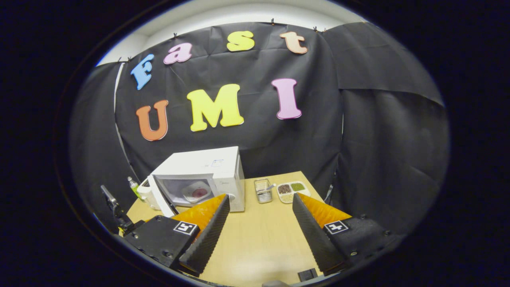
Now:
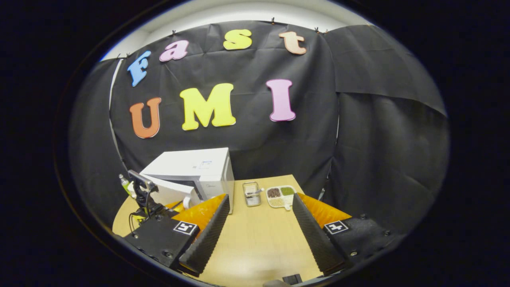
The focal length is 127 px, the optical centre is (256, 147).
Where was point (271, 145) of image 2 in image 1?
[279, 143]
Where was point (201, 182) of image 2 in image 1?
[215, 180]
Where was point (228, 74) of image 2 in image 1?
[234, 75]
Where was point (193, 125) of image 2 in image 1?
[202, 126]
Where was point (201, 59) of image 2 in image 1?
[205, 61]
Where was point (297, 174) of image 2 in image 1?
[306, 170]
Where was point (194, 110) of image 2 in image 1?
[202, 111]
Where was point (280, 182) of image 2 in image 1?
[290, 178]
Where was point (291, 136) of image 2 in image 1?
[298, 134]
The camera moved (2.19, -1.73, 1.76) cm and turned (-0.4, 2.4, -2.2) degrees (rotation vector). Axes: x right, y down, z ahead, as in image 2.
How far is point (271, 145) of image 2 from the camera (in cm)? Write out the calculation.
Same point in image 1: (279, 143)
Lens distortion: small
Without the rotation = (279, 143) rotated by (0.4, -2.4, 2.2) degrees = (274, 143)
Shift in x = 274 - 271 = 3 px, too small to triangulate
Depth by eye ≈ 83.0 cm
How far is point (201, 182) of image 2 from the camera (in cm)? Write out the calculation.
Same point in image 1: (215, 180)
Lens distortion: too large to triangulate
Depth by eye ≈ 40.2 cm
